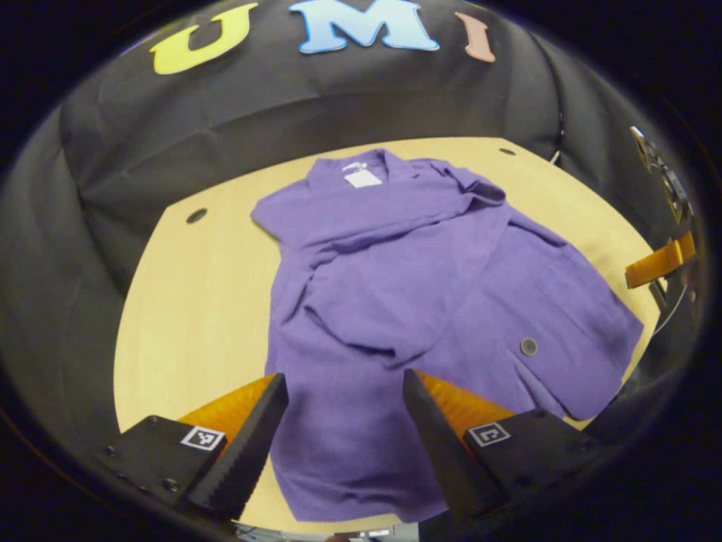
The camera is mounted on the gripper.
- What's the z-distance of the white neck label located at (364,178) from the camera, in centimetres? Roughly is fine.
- It's about 43 cm away.
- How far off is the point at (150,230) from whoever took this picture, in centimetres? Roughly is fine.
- I'd say 61 cm.
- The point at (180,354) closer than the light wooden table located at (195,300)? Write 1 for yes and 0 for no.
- 1
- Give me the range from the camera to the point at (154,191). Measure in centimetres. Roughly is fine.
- Estimated at 51 cm.
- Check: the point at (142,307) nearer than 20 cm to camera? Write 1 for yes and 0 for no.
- 0
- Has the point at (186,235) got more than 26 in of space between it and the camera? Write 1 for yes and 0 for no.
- 0
